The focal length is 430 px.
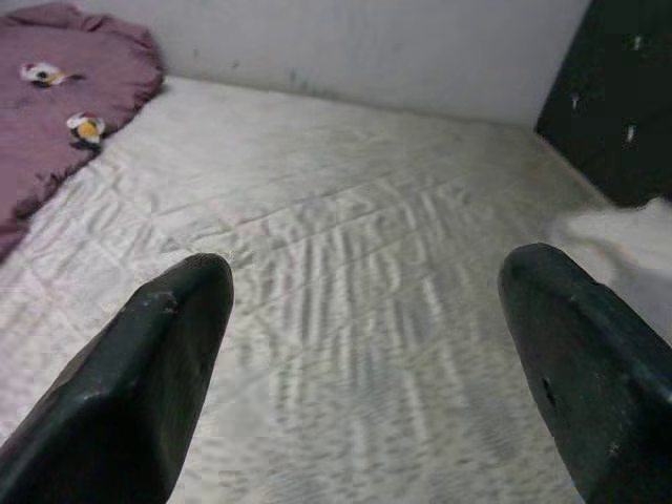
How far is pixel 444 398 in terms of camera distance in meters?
0.529

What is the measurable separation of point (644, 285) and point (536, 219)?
33.5cm

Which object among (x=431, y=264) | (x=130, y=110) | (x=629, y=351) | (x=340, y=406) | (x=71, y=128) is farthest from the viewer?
(x=130, y=110)

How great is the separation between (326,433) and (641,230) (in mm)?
614

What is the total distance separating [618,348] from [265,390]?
1.565 ft

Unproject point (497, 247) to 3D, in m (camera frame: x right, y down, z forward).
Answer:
(0.307, -0.009, 0.829)

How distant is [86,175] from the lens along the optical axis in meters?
0.804

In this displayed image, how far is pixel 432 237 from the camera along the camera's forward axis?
818mm

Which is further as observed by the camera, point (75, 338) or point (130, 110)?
point (130, 110)

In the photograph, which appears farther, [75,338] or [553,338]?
[75,338]

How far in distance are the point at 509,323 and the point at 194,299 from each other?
0.072m

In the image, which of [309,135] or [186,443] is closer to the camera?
[186,443]

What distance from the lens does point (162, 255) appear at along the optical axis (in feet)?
2.156

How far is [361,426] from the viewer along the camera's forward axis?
0.481m

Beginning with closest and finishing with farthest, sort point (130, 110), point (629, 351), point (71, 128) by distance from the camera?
point (629, 351), point (71, 128), point (130, 110)

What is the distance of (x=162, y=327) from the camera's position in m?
0.066

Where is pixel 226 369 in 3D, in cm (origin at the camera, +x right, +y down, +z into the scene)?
(-13.7, 14.1, 51.3)

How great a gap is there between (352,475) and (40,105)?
99.9 cm

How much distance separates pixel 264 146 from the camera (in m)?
1.017

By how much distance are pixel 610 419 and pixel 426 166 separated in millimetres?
1052

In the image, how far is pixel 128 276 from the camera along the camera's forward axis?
0.612 meters

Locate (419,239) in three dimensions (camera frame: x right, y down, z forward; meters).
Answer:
(0.150, -0.023, 0.803)

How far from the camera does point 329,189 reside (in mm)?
901
